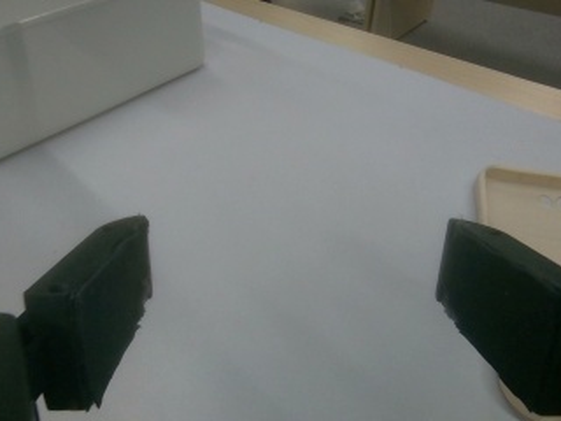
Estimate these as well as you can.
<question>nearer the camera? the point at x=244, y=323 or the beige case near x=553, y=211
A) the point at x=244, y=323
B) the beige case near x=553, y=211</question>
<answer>A)</answer>
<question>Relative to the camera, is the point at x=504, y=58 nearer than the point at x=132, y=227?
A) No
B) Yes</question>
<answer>A)</answer>
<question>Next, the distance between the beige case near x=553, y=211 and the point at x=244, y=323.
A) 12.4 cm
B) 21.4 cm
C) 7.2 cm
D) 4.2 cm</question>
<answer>B)</answer>
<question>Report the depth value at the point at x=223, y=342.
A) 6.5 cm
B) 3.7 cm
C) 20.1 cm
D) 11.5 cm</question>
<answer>C)</answer>
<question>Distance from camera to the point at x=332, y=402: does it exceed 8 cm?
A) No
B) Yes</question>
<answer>B)</answer>
